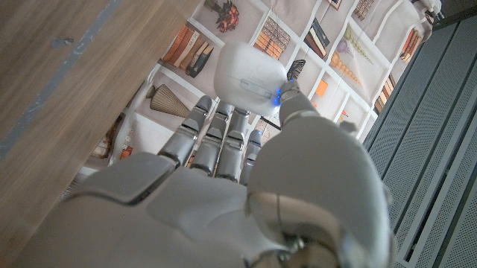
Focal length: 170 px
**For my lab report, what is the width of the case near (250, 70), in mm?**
50 mm.

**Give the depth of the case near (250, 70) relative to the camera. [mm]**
121 mm.

